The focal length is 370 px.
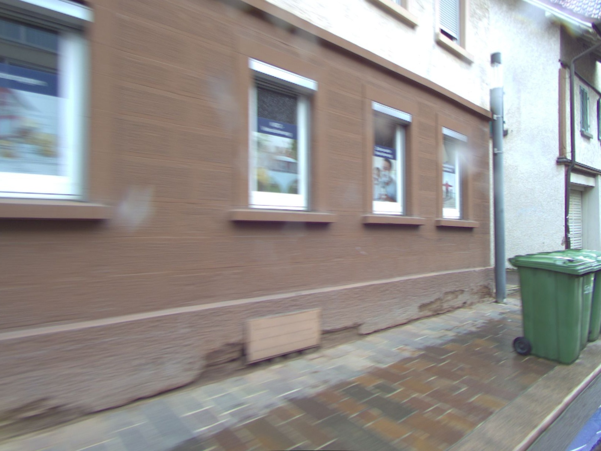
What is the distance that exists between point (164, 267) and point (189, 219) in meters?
0.44

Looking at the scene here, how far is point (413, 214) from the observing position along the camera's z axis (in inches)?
212

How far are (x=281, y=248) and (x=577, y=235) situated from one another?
484 inches

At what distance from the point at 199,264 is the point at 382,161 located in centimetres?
307

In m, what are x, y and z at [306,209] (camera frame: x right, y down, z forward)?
(0.07, -0.17, 4.25)

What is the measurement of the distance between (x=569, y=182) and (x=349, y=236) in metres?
8.72

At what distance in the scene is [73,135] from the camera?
294 centimetres

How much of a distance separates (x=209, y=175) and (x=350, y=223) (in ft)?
6.18

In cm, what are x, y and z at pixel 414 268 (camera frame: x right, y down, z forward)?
(170, 62, 549)

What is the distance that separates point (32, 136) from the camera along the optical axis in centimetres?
280

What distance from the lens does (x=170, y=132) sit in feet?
10.5

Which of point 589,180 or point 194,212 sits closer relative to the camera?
point 194,212

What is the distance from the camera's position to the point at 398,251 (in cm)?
519

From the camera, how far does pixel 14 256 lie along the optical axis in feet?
8.43

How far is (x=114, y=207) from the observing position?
2952 millimetres

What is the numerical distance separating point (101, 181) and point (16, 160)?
563 mm

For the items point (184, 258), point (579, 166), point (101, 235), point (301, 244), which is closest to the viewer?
point (101, 235)

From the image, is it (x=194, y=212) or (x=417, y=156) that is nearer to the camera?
(x=194, y=212)

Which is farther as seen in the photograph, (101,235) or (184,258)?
(184,258)

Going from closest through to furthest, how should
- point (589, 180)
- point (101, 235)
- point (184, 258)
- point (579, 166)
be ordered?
point (101, 235) < point (184, 258) < point (579, 166) < point (589, 180)

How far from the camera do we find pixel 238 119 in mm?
3604

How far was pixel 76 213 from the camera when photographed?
270 centimetres

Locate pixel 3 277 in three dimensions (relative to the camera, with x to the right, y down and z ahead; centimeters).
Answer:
(-194, 33, 252)
